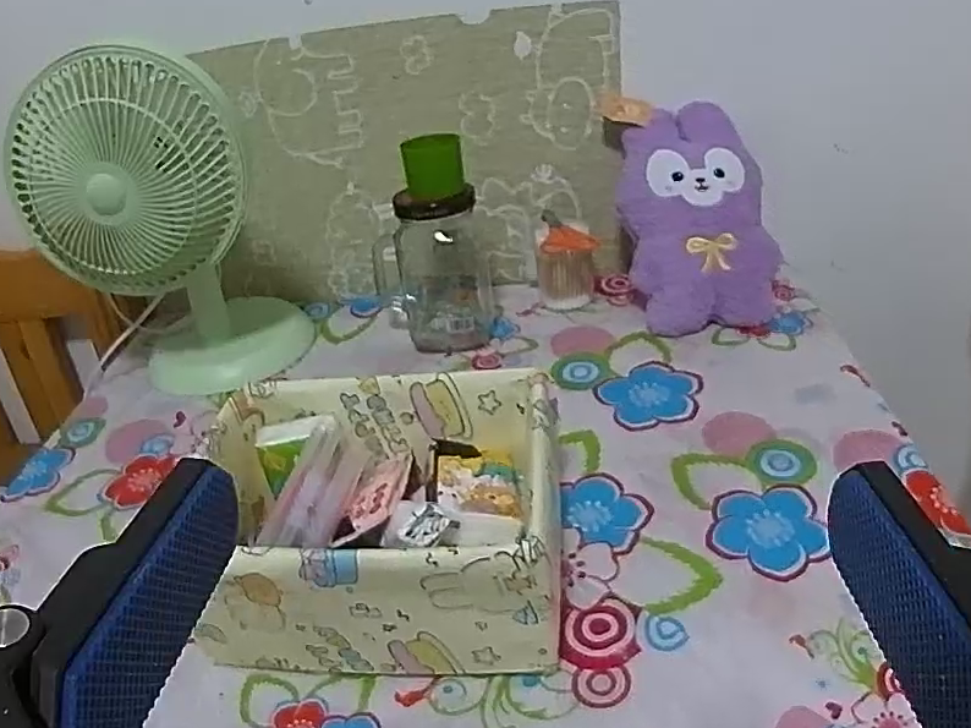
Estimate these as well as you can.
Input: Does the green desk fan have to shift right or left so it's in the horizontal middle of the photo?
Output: right
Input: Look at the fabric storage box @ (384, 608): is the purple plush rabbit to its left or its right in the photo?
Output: right
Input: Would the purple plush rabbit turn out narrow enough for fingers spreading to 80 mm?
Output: No
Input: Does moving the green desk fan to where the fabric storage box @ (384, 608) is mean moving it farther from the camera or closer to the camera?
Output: closer
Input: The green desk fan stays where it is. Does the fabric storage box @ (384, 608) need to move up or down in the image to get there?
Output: up
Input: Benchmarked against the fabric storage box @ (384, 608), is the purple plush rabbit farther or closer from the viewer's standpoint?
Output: farther
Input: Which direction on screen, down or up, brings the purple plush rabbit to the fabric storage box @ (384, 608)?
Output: down
